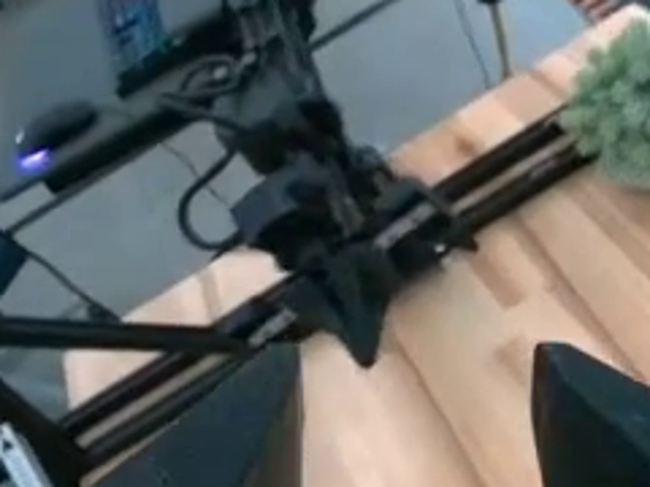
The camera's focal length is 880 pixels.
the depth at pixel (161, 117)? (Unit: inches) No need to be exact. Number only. 47
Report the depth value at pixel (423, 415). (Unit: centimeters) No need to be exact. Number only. 74
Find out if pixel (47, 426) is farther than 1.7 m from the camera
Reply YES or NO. NO
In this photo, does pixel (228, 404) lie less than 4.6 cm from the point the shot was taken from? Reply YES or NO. NO
